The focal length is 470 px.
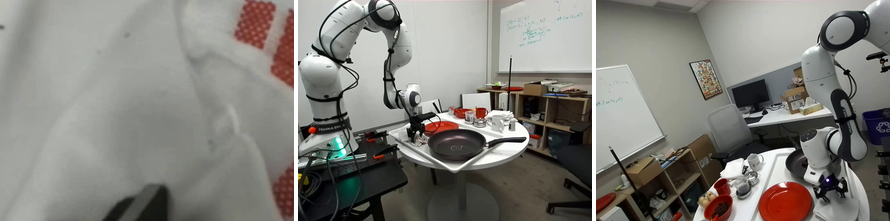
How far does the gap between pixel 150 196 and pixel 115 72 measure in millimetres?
40

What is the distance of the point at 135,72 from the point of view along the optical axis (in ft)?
0.48

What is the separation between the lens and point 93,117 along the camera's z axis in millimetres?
147

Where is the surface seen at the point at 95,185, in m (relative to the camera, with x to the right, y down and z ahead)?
(-0.016, 0.024, 0.147)

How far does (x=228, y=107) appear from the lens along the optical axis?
145 millimetres

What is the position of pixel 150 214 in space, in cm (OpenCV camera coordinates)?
(0.1, 3.1, 13.7)

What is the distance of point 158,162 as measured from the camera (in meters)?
0.15

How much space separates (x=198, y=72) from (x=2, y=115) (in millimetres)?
66

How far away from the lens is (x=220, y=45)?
0.478 ft

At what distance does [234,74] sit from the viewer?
0.476 feet

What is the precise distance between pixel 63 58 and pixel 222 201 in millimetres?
68

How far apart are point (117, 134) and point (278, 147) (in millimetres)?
50

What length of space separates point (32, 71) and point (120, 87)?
0.101ft

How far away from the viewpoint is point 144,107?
0.15 metres

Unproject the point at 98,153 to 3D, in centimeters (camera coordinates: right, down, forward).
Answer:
(-1.5, 1.4, 14.7)

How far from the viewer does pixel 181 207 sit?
0.15 m

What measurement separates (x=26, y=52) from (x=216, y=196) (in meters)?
0.08

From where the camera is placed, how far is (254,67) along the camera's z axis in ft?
0.47
